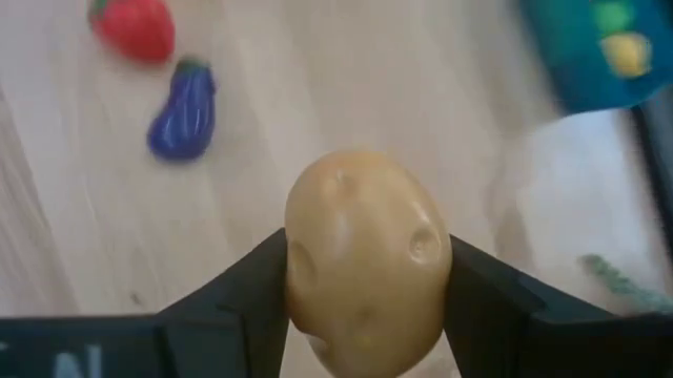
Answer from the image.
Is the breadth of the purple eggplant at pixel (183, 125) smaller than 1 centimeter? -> No
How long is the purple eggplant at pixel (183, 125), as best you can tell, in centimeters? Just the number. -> 6.5
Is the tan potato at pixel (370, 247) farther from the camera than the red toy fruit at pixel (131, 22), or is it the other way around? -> red toy fruit
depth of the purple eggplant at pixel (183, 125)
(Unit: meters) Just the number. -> 0.206
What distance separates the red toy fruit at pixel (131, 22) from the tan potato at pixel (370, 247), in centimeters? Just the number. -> 20.5
